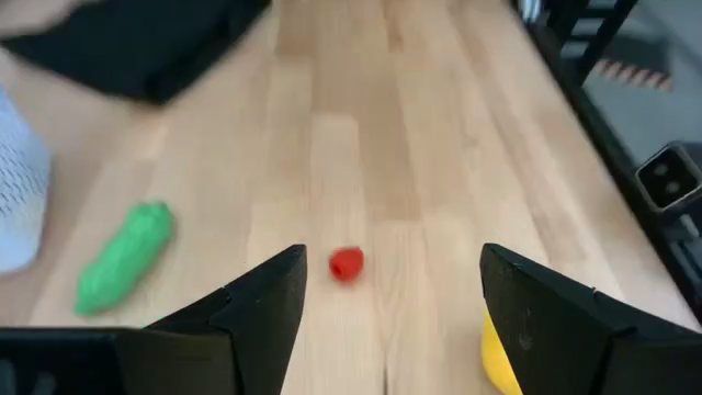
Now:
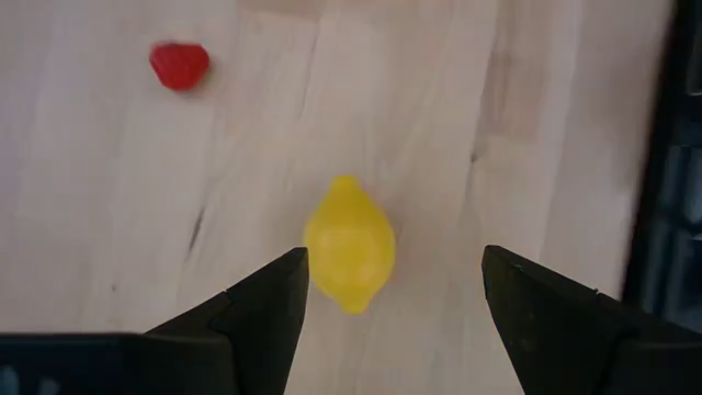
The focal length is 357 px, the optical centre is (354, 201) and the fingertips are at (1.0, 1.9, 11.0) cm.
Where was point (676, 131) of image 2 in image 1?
[666, 235]
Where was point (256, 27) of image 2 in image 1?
[385, 231]
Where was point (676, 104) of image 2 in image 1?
[652, 221]
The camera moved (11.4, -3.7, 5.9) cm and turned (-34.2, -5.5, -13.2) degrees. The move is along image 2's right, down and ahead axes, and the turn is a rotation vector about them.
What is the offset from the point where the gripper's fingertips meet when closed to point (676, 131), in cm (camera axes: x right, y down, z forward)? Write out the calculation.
Match in image 1: (666, 235)
Lens distortion: small
Without the rotation = (666, 235) rotated by (34.2, 5.5, 13.2) degrees = (764, 94)
Parallax in x = 764 - 676 = 88 px
Pixels from centre = 764 - 354 = 410 px
Depth = (focal length * move right - pixels from centre * move ahead) / parallax = (357 * 11.4 - 410 * 5.9) / 88 = (4069.8 - 2419) / 88 = 1650.8 / 88 = 18.8 cm
Right of the camera: about 17.2 cm
Down from the camera: about -3.7 cm
From the fingertips = (right, down, depth) - fingertips = (17.2, -3.7, 18.8) - (1.0, 1.9, 11.0) = (16.2, -5.6, 7.8) cm
Between the fingers? no
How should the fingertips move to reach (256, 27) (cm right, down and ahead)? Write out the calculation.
Match in image 1: (385, 231)
Lens distortion: small
Without the rotation = (385, 231) rotated by (34.2, 5.5, 13.2) degrees = (446, 13)
Parallax in x = 446 - 256 = 190 px
Pixels from centre = 446 - 354 = 92 px
Depth = (focal length * move right - pixels from centre * move ahead) / parallax = (357 * 11.4 - 92 * 5.9) / 190 = (4069.8 - 542.8) / 190 = 3527 / 190 = 18.6 cm
Right of the camera = (x - centre x) * depth / focal length = (256 - 354) * 18.6 / 357 = -5.1 cm
Down from the camera = (y - centre y) * depth / focal length = (27 - 201) * 18.6 / 357 = -9.1 cm
From the fingertips = (right, down, depth) - fingertips = (-5.1, -9.1, 18.6) - (1.0, 1.9, 11.0) = (-6.1, -11.0, 7.6) cm
Between the fingers? no
